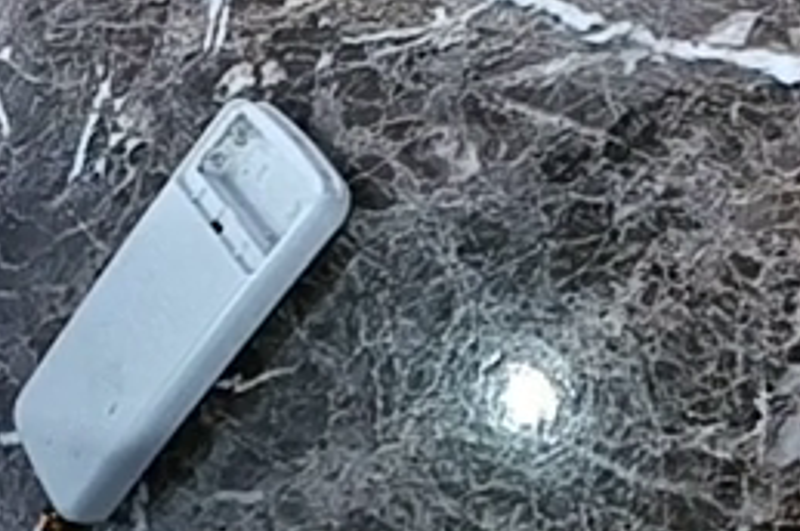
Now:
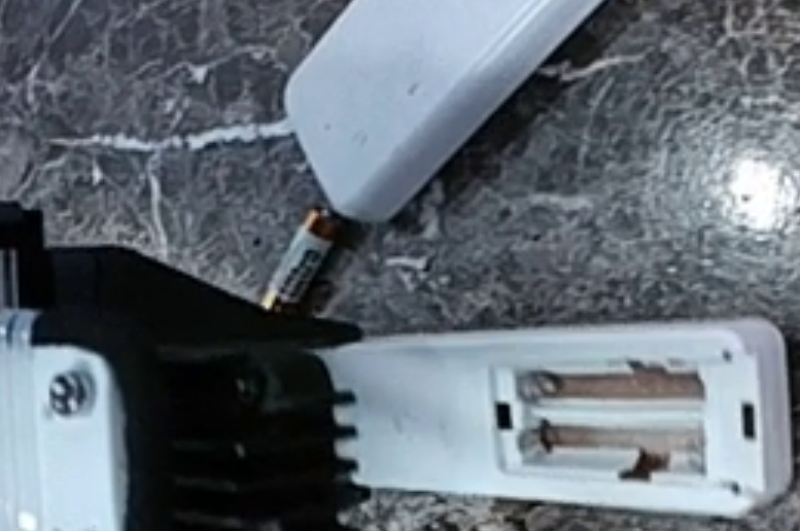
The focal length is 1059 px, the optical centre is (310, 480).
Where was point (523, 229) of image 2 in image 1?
[212, 522]
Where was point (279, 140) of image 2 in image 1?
[15, 448]
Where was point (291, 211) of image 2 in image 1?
[29, 511]
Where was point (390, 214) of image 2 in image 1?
[106, 514]
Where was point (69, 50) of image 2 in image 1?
out of view
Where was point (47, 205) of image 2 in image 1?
out of view
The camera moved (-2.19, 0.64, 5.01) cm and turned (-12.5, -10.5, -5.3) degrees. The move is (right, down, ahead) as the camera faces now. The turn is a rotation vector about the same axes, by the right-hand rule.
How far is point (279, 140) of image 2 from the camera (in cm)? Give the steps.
Same point in image 1: (15, 448)
Lens distortion: too large to triangulate
Depth: about 31.4 cm
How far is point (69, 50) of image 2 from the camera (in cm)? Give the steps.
Same point in image 1: out of view, so can't triangulate
Depth: about 41.7 cm
